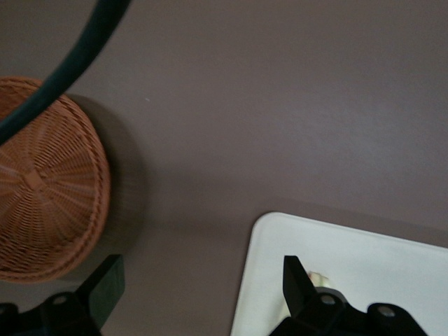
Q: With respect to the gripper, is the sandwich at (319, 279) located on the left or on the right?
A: right
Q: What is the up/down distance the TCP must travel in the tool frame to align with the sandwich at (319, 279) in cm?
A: down: 13.3 cm
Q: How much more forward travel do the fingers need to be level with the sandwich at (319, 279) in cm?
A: about 19.4 cm
